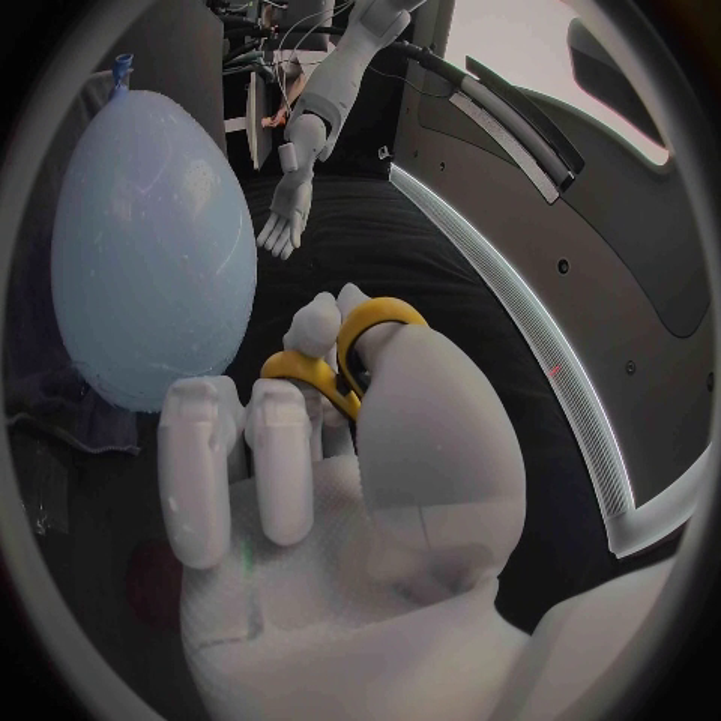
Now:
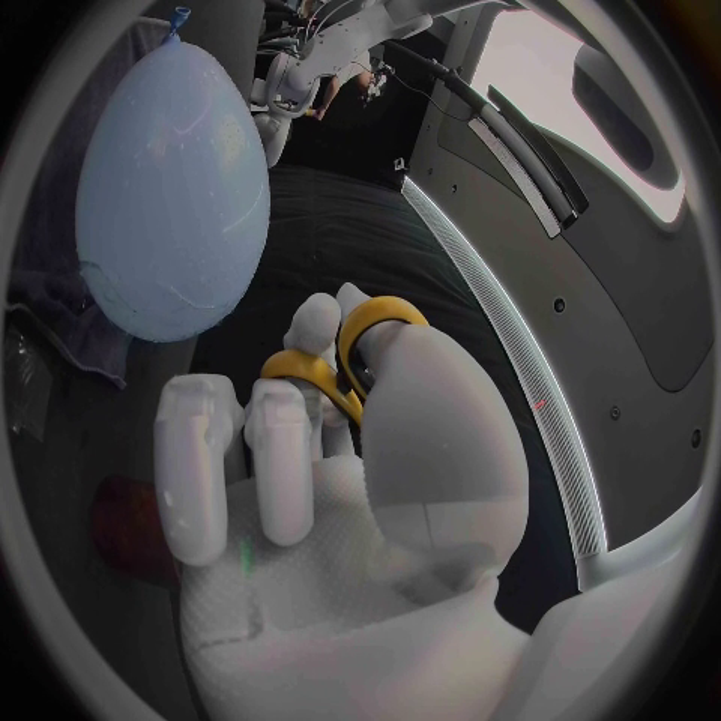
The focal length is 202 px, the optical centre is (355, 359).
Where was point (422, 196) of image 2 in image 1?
[411, 179]
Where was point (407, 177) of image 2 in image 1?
[393, 164]
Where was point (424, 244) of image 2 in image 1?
[419, 228]
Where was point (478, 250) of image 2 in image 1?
[474, 224]
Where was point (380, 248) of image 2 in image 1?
[376, 242]
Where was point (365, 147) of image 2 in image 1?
[347, 143]
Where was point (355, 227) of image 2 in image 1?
[348, 225]
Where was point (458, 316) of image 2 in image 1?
[463, 295]
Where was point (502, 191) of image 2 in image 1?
[491, 160]
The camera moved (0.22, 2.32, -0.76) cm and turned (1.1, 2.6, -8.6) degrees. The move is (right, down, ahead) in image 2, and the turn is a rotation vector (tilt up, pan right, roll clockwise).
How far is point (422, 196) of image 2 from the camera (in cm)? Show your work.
In image 1: (411, 179)
Lens distortion: too large to triangulate
Depth by eye: about 189.6 cm
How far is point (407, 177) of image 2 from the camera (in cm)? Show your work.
In image 1: (393, 164)
Lens distortion: too large to triangulate
Depth by eye: about 213.5 cm
